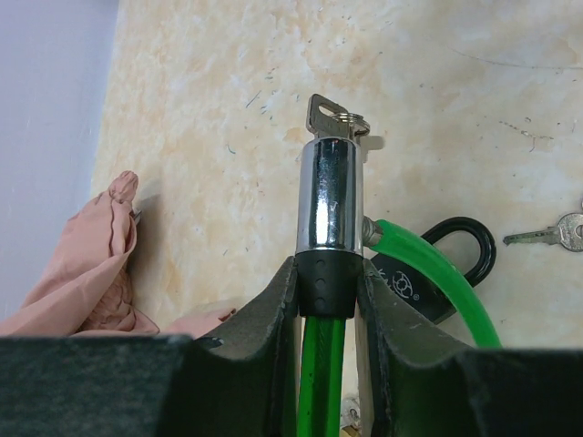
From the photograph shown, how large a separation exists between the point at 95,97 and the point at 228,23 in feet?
1.146

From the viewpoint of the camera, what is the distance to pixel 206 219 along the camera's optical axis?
409 millimetres

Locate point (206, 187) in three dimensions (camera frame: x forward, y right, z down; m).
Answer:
(0.420, -0.087, -0.033)

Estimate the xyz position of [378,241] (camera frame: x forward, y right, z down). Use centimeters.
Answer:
(14.2, 3.2, 0.8)

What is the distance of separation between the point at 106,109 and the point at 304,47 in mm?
431

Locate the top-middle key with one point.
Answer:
(326,111)

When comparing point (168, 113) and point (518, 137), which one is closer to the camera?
point (518, 137)

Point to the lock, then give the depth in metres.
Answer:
(330, 196), 0.124 metres

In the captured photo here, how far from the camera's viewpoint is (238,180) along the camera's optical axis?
0.386 meters

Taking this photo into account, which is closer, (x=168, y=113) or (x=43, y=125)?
(x=168, y=113)

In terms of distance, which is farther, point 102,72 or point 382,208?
point 102,72

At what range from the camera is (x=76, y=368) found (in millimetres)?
35

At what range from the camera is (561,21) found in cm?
20.8

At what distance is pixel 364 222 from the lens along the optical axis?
0.136m

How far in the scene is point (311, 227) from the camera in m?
0.123

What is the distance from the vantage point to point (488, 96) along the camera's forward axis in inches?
9.05

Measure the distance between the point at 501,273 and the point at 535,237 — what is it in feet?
0.087

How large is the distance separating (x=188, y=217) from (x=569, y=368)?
0.424 meters

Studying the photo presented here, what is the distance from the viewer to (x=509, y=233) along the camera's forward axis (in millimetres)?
208
